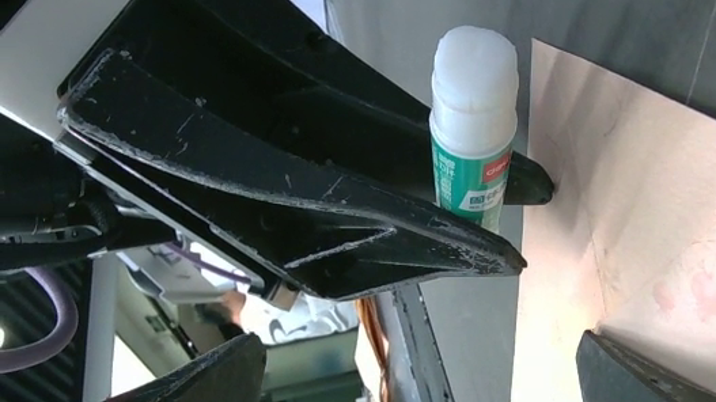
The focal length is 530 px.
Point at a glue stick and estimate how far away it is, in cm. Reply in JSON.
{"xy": [476, 79], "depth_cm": 10.0}
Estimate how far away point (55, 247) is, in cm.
20.9
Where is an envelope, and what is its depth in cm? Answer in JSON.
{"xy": [693, 242], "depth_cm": 10.4}
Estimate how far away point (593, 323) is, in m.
0.151
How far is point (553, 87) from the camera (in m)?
0.147
